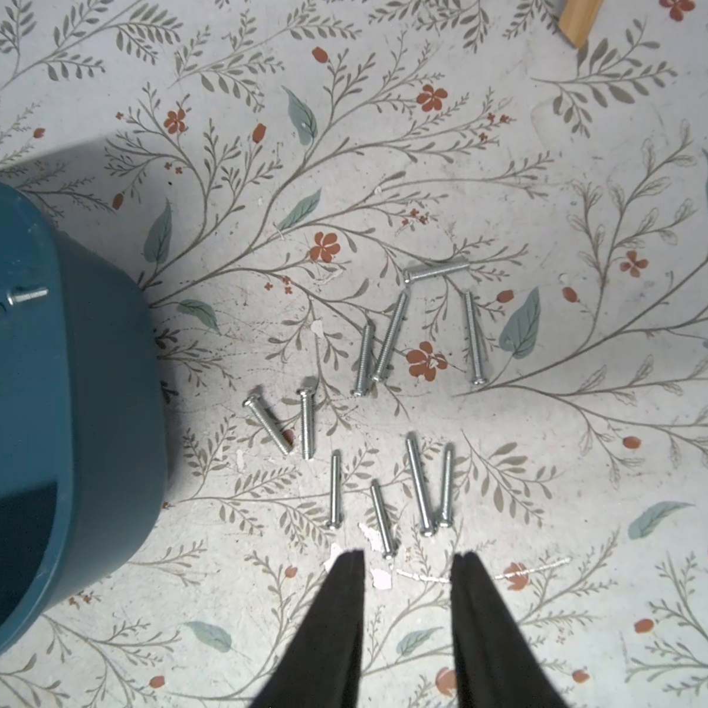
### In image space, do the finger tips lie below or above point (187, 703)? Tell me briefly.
In the shot, the finger tips are above point (187, 703).

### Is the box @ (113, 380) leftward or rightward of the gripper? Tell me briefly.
With respect to the fingers, the box @ (113, 380) is located on the left.

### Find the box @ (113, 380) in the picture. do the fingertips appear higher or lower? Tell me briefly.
The fingertips are lower in the picture.

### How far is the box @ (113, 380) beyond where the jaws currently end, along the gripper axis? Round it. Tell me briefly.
The gripper's remaining advance to be level with the box @ (113, 380) is 7 cm.

